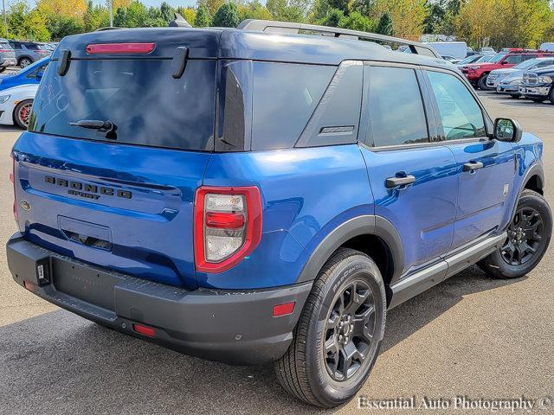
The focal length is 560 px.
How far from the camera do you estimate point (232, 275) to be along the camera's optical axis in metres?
2.44

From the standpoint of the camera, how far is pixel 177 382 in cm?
318

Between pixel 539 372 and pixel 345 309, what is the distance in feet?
4.42

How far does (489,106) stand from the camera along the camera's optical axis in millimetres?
20266

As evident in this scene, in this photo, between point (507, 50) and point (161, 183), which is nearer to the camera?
point (161, 183)

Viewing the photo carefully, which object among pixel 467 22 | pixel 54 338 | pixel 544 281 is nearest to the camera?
pixel 54 338

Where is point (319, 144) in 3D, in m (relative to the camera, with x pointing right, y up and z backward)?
(0.21, 0.31, -2.79)

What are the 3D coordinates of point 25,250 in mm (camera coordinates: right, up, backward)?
(-1381, -235, -3062)

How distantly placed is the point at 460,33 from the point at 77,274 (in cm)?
6904

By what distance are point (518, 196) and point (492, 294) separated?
32.8 inches

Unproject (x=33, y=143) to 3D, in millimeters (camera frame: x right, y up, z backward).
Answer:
(-1356, 359, -3102)

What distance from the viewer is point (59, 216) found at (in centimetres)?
290

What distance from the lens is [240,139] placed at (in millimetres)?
2459

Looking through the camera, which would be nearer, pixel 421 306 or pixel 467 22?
pixel 421 306

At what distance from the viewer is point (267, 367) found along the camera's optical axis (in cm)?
337

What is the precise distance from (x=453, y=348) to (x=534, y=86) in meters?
20.8

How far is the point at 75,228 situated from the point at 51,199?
24cm

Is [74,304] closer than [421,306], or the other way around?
[74,304]

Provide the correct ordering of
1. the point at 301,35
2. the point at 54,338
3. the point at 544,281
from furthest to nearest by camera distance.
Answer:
the point at 544,281 → the point at 54,338 → the point at 301,35

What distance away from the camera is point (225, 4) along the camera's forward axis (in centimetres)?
7144

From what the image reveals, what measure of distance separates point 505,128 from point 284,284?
8.54ft

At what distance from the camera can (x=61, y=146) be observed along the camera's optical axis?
2.92 metres

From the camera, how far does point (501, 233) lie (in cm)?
445
